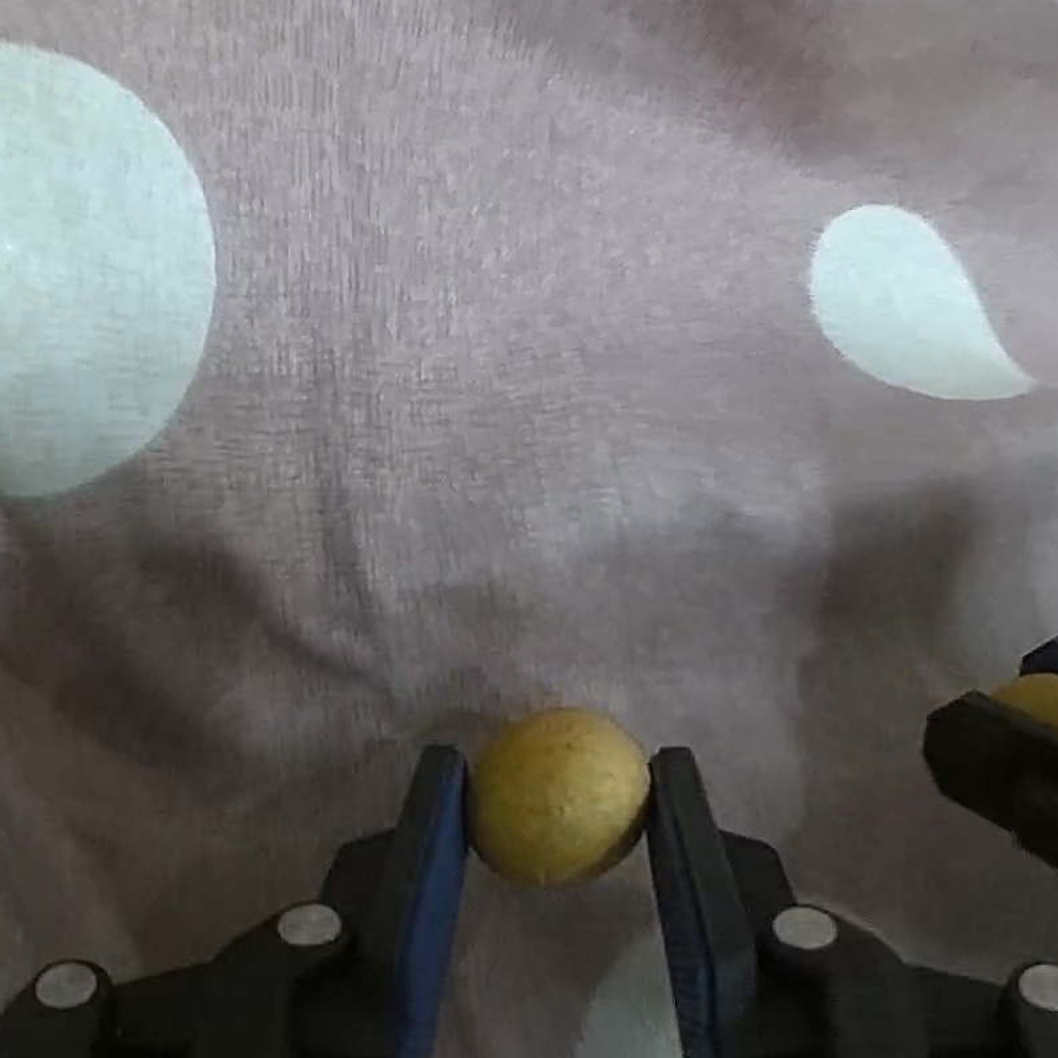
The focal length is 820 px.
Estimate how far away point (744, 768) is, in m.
0.150
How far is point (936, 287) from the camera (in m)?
0.195
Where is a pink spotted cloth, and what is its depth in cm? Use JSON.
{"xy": [200, 261], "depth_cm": 11.0}
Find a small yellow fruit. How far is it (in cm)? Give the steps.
Position in the image: (561, 788)
Opposite edges: (472, 796), (647, 796)
Size in the image = 647 − 472 = 175 px
True size ≈ 2.4 cm
Depth = focal length × true size ÷ size in the image = 820 × 2.4 ÷ 175 = 11.2 cm
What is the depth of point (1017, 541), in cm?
16.3
